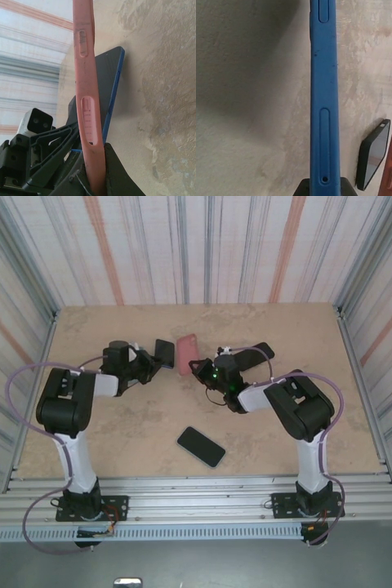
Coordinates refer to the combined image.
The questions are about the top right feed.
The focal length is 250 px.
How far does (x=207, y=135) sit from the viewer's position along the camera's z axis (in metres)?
0.112

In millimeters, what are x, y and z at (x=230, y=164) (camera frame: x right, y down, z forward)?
(-31, 33, 127)

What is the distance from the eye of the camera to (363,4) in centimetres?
25.0

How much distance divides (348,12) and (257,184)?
6.37 inches

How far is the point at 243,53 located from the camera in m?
0.122

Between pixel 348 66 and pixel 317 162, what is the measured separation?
186 millimetres

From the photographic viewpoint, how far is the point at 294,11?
0.496ft

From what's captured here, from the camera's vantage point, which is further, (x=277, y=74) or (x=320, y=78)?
(x=277, y=74)

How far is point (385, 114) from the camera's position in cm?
44.2

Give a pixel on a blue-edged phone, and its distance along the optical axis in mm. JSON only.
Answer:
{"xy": [324, 97], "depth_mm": 74}

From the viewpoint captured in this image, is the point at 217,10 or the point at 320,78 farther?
the point at 217,10

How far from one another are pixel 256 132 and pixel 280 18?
0.210 feet

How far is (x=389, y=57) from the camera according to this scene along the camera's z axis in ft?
1.286

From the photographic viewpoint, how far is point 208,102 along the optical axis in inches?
4.30

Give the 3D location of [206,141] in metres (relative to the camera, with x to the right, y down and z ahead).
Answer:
(-0.037, 0.019, 0.112)

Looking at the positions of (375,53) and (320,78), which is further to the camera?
(375,53)

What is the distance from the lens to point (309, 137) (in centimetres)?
19.4

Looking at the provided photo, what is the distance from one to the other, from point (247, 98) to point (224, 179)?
41 mm
